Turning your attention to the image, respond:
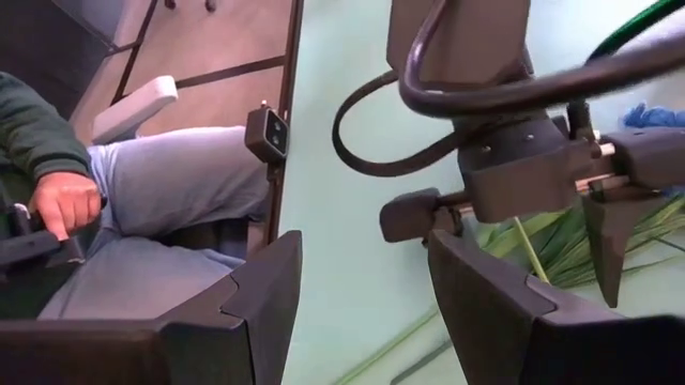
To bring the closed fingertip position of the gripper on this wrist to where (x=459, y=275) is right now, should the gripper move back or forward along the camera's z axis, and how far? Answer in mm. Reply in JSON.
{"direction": "back", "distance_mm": 25}

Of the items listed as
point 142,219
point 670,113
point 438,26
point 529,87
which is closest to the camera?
point 529,87

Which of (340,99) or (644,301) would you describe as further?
(340,99)

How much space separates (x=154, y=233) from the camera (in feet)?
2.295

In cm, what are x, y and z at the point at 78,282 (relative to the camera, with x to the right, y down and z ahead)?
(-45.2, 16.2, 59.5)

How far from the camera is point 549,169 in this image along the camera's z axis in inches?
6.10

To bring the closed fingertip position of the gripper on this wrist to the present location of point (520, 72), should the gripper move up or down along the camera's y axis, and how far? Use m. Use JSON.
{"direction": "up", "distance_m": 0.067}

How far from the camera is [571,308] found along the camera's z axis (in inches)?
2.40

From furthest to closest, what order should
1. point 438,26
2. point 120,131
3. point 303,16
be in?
point 120,131, point 303,16, point 438,26

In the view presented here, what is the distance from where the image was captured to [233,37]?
6.266ft

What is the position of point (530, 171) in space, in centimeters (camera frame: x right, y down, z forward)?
(8.6, -0.8, 15.7)

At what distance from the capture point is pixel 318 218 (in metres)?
0.357

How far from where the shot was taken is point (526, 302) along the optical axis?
0.208 feet

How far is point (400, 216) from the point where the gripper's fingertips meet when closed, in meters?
0.137

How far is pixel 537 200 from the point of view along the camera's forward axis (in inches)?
6.35

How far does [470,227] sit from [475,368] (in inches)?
8.98

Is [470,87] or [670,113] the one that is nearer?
[470,87]

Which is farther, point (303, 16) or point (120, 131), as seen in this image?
point (120, 131)

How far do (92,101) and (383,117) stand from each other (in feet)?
7.955

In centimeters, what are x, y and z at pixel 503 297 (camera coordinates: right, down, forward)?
(3.2, 2.1, 6.7)

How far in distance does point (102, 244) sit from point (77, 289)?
9.0 cm

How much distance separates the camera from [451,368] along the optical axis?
0.265 m

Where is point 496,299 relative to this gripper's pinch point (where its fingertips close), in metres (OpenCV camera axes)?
(0.021, 0.004, -0.040)

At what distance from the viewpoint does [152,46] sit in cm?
217.8

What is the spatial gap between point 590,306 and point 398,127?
1.046 ft

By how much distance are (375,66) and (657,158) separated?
0.980 ft
